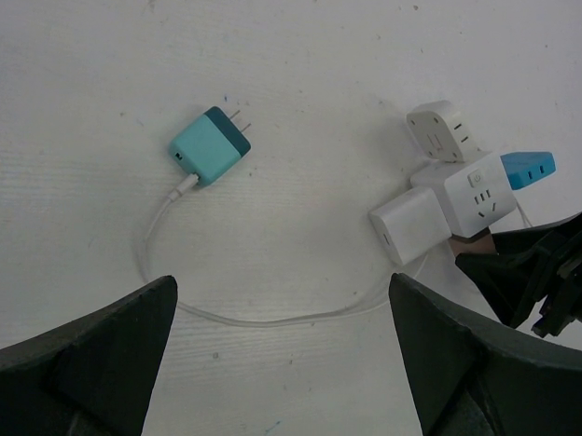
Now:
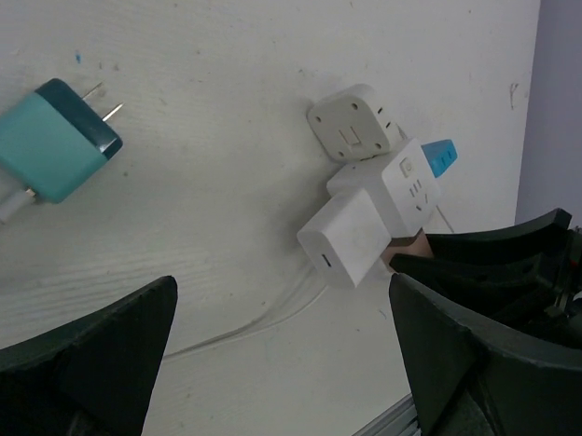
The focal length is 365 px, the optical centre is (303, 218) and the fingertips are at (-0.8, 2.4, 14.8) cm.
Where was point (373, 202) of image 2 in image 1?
[439, 202]
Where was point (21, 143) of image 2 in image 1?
[195, 143]
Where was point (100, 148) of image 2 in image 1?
[237, 149]
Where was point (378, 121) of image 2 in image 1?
[453, 136]
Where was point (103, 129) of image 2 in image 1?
[240, 138]
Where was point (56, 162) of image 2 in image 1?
[212, 156]
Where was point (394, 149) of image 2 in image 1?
[469, 160]
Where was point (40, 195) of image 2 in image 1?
[201, 178]
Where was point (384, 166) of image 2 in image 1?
[451, 174]
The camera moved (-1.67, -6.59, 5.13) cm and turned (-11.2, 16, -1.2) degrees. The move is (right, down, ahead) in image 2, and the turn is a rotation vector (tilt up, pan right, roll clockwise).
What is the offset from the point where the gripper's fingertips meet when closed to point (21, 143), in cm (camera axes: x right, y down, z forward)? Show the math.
Same point in image 1: (195, 143)
Lens distortion: small
With the camera's turn undone = (195, 143) rotated by (11.2, -16, 1.2) degrees = (60, 43)
Shift in y = 43 - 143 = -100 px
Pixels from centre = 43 - 218 = -175 px
Depth = (focal length * move down - pixels from centre * move ahead) / shift = (365 * (-6.59) - (-175) * 5.13) / (-100) = (-2405.35 - (-897.75)) / (-100) = -1507.6 / (-100) = 15.1 cm
Right of the camera: about -11.8 cm
Down from the camera: about -3.2 cm
Offset = (right, down, depth) - fingertips = (-11.8, -3.2, 15.1) - (-0.8, 2.4, 14.8) = (-11.0, -5.6, 0.3) cm
Between the fingers? no
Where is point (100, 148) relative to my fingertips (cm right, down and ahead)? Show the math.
Same point in image 1: (237, 149)
Lens distortion: small
With the camera's turn undone = (237, 149) rotated by (11.2, -16, 1.2) degrees = (117, 57)
Shift in y = 57 - 148 = -91 px
Pixels from centre = 57 - 218 = -161 px
Depth = (focal length * move down - pixels from centre * move ahead) / shift = (365 * (-6.59) - (-161) * 5.13) / (-91) = (-2405.35 - (-825.93)) / (-91) = -1579.42 / (-91) = 17.4 cm
Right of the camera = (x - centre x) * depth / focal length = (100 - 303) * 17.4 / 365 = -9.7 cm
Down from the camera = (y - centre y) * depth / focal length = (148 - 218) * 17.4 / 365 = -3.3 cm
Offset = (right, down, depth) - fingertips = (-9.7, -3.3, 17.4) - (-0.8, 2.4, 14.8) = (-8.9, -5.7, 2.6) cm
Between the fingers? no
